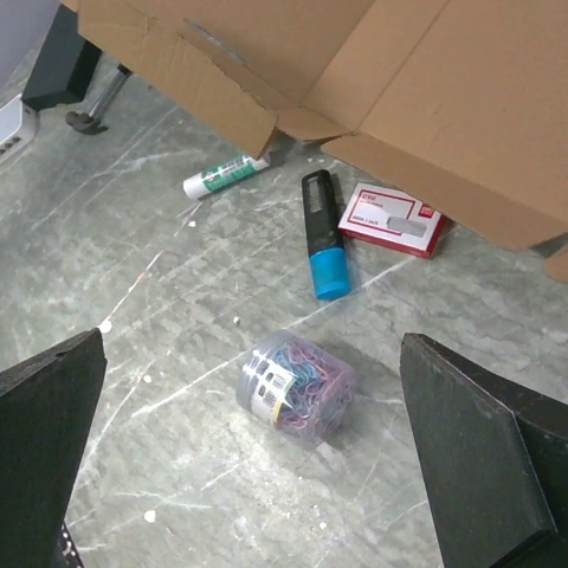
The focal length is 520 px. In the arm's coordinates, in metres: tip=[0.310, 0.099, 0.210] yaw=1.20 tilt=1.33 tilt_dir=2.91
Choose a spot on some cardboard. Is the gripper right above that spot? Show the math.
Cardboard: at (560, 117)
Spot straight below the gripper: (424, 431)
Error right in the image ≈ 0.113 m
Error up in the image ≈ 0.191 m
Image right, in the arm's axes = (cos(yaw), sin(yaw)) = (cos(1.20), sin(1.20)) = (0.362, 0.932)
Image up, in the arm's axes = (-sin(yaw), cos(yaw)) = (-0.932, 0.362)
Move = error right · image right + error up · image up = 0.113 · (0.362, 0.932) + 0.191 · (-0.932, 0.362) = (-0.137, 0.174) m
Goal = tip + move = (0.310, 0.099) + (-0.137, 0.174) = (0.173, 0.273) m
Length of the move = √((-0.137)² + 0.174²) = 0.221 m
Lined up (within 0.02 m)? 0.221 ≥ 0.02, so no
